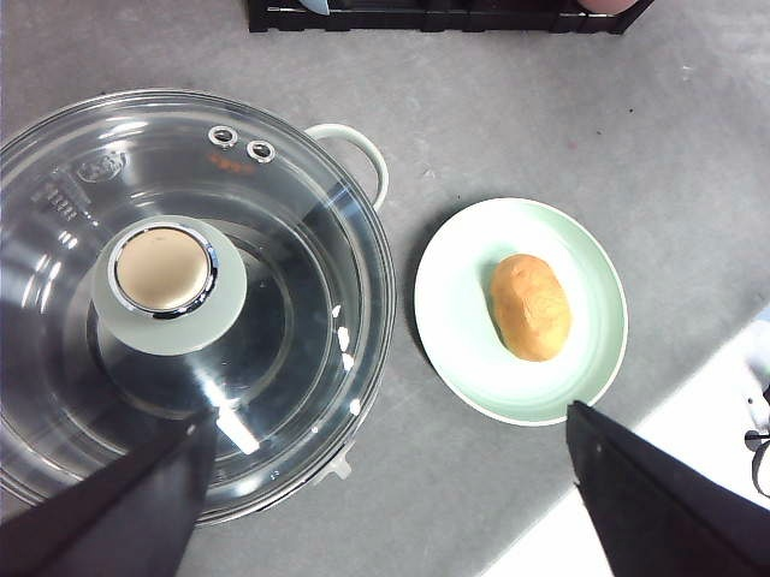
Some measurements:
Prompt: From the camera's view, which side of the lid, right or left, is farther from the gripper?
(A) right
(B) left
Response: B

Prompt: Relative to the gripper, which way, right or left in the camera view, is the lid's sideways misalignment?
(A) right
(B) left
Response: B

